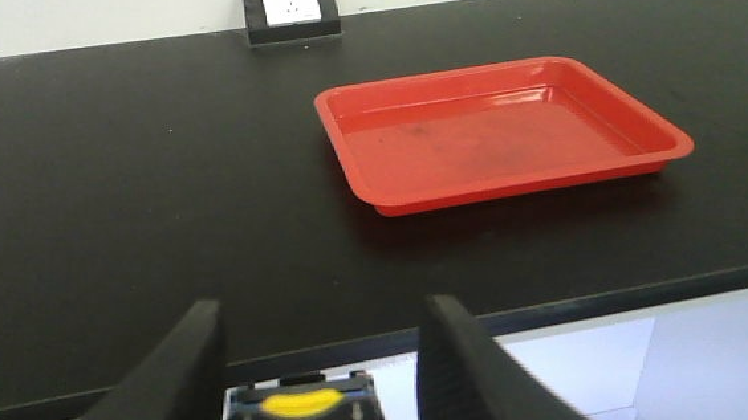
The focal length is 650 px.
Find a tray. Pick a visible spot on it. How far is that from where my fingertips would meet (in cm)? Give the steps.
Where the fingertips would meet: pixel (330, 342), depth: about 12.0 cm
Tray: pixel (491, 131), depth: about 72.7 cm
Forward = object depth - fingertip depth = 72.7 - 12.0 = 60.7 cm
Right of the fingertips: about 18.0 cm
Down from the fingertips: about -8.2 cm
Total distance = sqrt(forward^2 + right^2 + down^2) = sqrt(60.7^2 + 18.0^2 + (-8.2)^2) = 63.8 cm
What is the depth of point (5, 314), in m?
0.53
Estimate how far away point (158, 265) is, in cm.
57.2
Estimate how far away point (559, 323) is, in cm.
50.4
